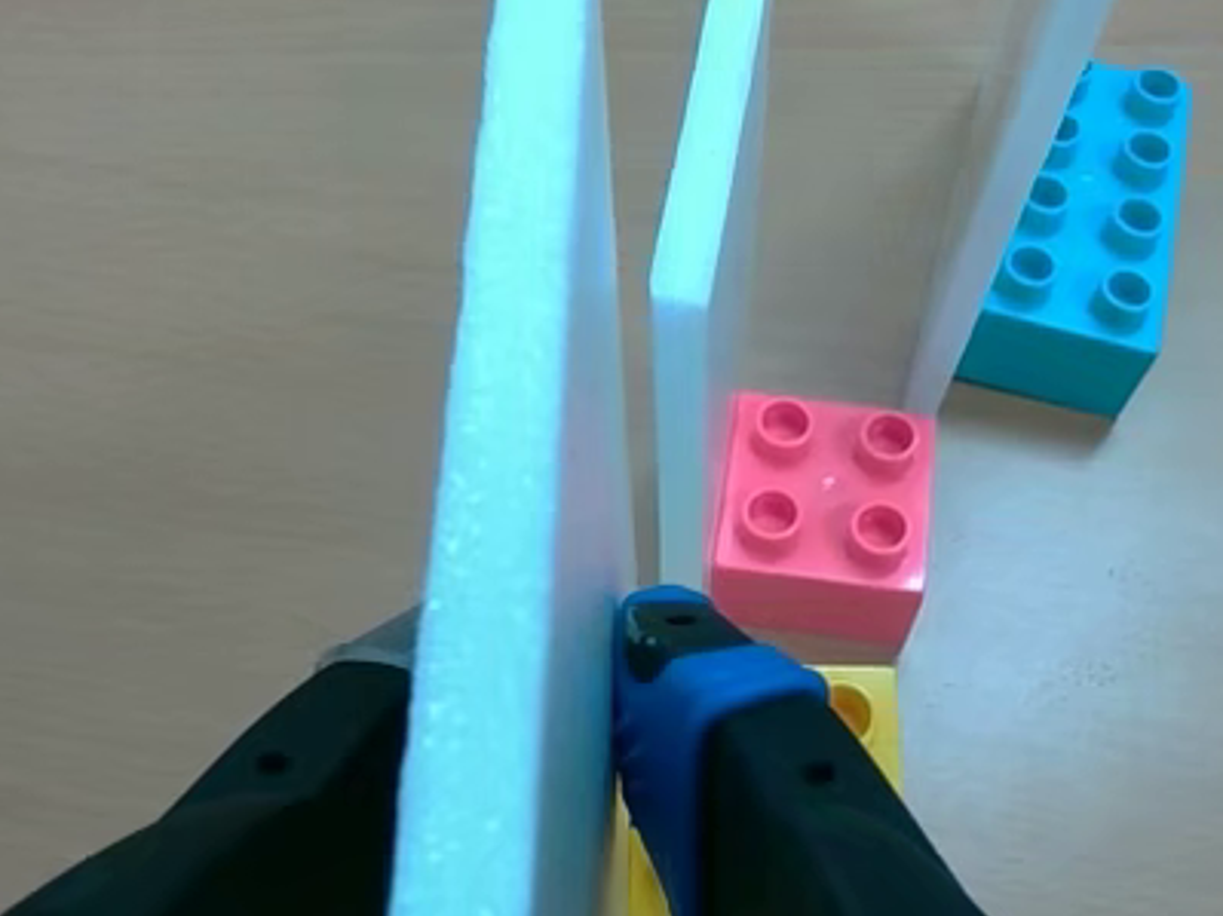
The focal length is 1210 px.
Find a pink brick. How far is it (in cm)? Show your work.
Location: (822, 503)
Edge pixels: (808, 634), (842, 406)
Apparent size = √((842 − 808)² + (634 − 406)²) = 231 px
True size ≈ 3.7 cm
Distance = focal length × true size ÷ apparent size = 1210 × 3.7 ÷ 231 = 19.4 cm
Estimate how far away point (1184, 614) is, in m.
0.205
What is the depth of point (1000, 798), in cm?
19.1
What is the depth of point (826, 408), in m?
0.195
